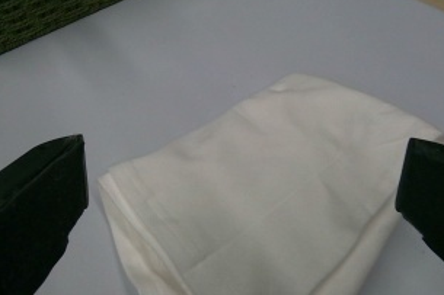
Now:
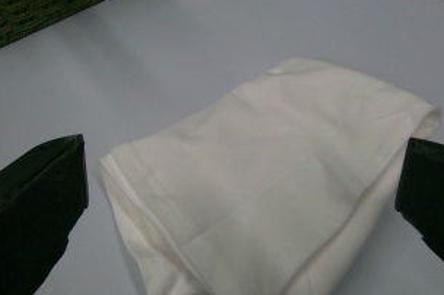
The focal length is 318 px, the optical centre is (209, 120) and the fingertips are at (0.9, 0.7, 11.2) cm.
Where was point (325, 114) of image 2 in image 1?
[329, 135]
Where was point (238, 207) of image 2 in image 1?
[240, 232]
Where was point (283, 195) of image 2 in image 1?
[286, 220]
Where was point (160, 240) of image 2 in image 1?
[161, 266]
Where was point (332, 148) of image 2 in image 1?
[337, 172]
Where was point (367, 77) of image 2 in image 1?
[372, 99]
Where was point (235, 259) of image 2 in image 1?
[238, 288]
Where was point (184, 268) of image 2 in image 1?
out of view
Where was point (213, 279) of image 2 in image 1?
out of view
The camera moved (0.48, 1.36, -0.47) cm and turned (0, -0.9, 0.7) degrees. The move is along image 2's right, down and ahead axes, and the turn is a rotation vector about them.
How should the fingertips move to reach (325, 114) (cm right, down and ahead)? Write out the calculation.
Same point in image 1: (329, 135)
Lens distortion: small
Without the rotation = (329, 135) rotated by (0, 0.9, -0.7) degrees = (335, 134)
Shift in y = 134 − 114 = 20 px
Pixels from centre = 134 − 120 = 14 px
Depth = (focal length × move down − pixels from centre × move ahead) / shift = (318 × 1.36 − 14 × (-0.47)) / 20 = (432.48 − (-6.58)) / 20 = 439.06 / 20 = 22.0 cm
Right of the camera = (x − centre x) × depth / focal length = (325 − 209) × 22.0 / 318 = 8.0 cm
Down from the camera = (y − centre y) × depth / focal length = (114 − 120) × 22.0 / 318 = -0.4 cm
Offset = (right, down, depth) − fingertips = (8.0, -0.4, 22.0) − (0.9, 0.7, 11.2) = (7.1, -1.1, 10.8) cm
Between the fingers? no
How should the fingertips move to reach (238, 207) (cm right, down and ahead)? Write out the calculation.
Same point in image 1: (240, 232)
Lens distortion: small
Without the rotation = (240, 232) rotated by (0, 0.9, -0.7) degrees = (246, 232)
Shift in y = 232 − 207 = 25 px
Pixels from centre = 232 − 120 = 112 px
Depth = (focal length × move down − pixels from centre × move ahead) / shift = (318 × 1.36 − 112 × (-0.47)) / 25 = (432.48 − (-52.64)) / 25 = 485.12 / 25 = 19.4 cm
Right of the camera = (x − centre x) × depth / focal length = (238 − 209) × 19.4 / 318 = 1.8 cm
Down from the camera = (y − centre y) × depth / focal length = (207 − 120) × 19.4 / 318 = 5.3 cm
Offset = (right, down, depth) − fingertips = (1.8, 5.3, 19.4) − (0.9, 0.7, 11.2) = (0.9, 4.6, 8.2) cm
Between the fingers? no
